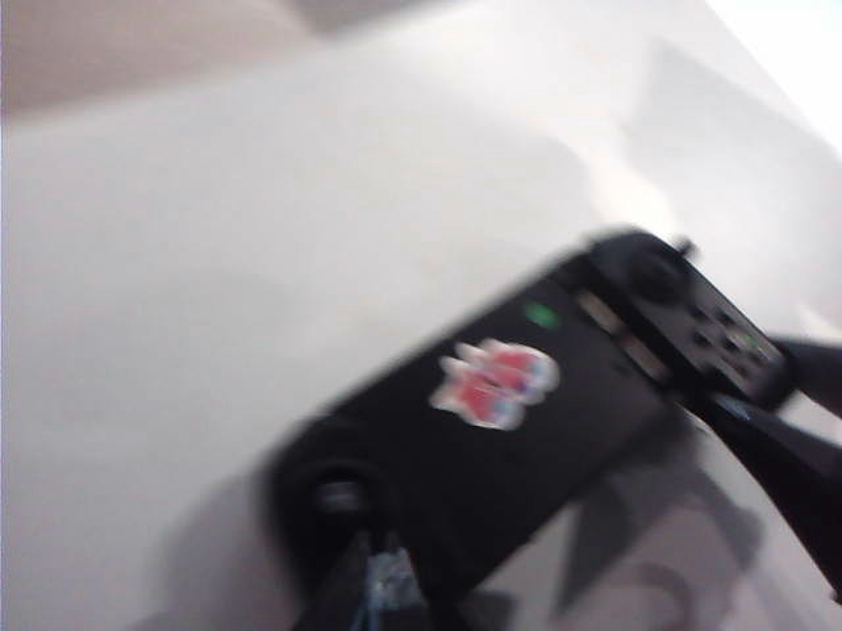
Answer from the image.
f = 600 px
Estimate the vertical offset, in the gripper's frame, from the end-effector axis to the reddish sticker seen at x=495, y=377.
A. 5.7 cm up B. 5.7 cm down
B
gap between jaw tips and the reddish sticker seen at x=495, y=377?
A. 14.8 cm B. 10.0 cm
A
